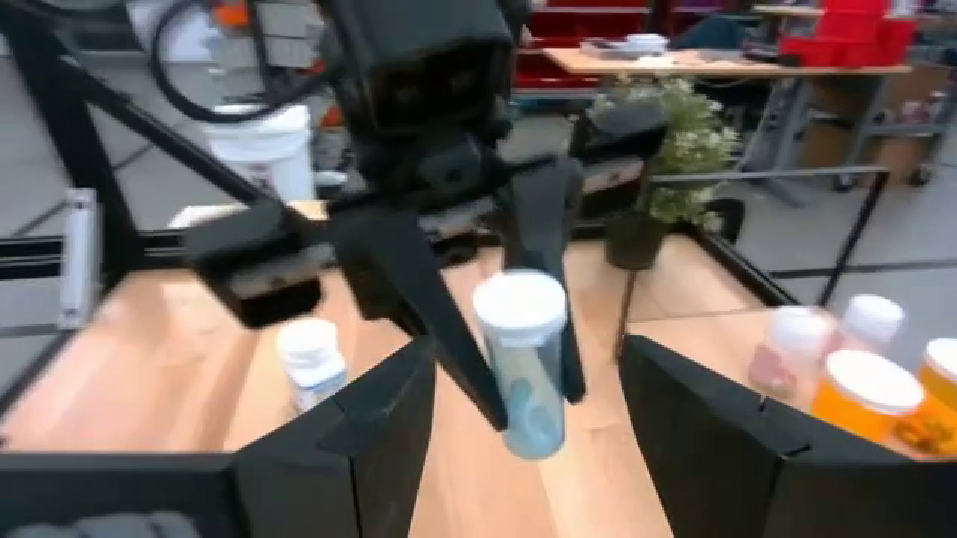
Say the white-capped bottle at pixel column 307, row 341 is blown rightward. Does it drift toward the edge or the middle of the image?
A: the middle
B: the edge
A
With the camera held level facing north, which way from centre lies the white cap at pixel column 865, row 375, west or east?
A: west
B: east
B
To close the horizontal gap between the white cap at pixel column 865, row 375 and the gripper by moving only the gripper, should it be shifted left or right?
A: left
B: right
B
